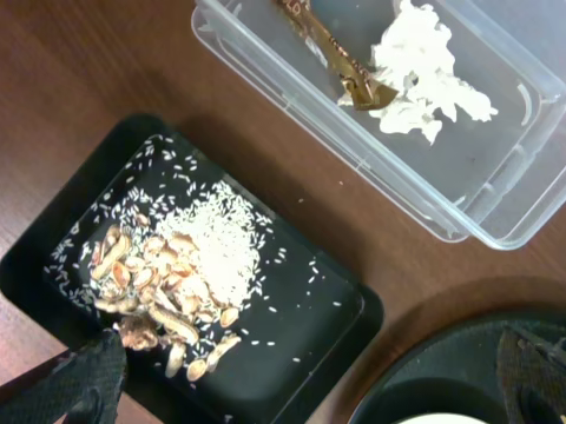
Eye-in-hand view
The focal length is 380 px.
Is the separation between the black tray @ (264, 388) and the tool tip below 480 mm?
yes
